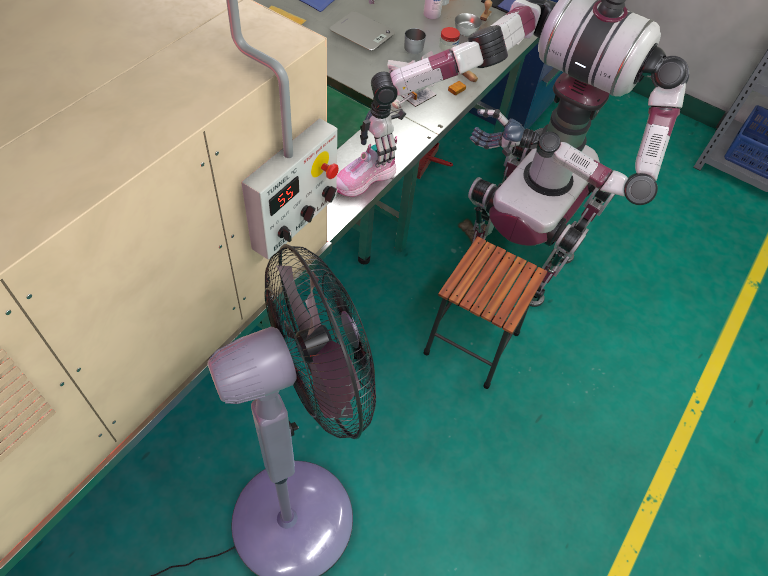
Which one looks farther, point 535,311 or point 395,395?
point 535,311

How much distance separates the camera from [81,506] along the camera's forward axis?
2.250m

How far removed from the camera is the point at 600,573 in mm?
2245

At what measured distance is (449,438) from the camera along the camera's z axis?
2.489 m

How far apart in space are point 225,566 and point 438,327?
123.9cm

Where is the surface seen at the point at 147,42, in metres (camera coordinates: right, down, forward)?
(-0.495, -0.514, 1.354)

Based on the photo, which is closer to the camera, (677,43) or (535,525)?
(535,525)

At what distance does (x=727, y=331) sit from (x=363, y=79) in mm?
1925

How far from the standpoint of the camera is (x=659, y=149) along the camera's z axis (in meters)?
1.962

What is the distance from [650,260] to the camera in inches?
120.97

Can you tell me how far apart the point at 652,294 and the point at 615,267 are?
20.4 centimetres

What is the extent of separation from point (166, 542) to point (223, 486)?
0.255m

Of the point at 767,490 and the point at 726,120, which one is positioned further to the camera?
the point at 726,120

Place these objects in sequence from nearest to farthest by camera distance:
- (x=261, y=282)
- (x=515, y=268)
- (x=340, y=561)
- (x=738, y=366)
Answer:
(x=261, y=282) → (x=340, y=561) → (x=515, y=268) → (x=738, y=366)

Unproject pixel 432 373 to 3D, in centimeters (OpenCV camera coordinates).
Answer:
(19.8, 35.0, 264.5)

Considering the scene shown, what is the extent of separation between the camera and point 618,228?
3.176 m

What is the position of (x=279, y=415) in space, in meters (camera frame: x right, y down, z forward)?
(-0.238, 0.291, 1.476)

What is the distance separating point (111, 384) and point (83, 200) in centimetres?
48.5

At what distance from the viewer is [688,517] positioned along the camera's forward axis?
7.806ft

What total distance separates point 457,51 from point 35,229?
1.213 m

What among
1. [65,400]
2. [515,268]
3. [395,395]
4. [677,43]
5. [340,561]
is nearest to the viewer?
[65,400]

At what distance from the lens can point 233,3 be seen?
1236 millimetres

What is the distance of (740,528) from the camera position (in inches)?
93.29
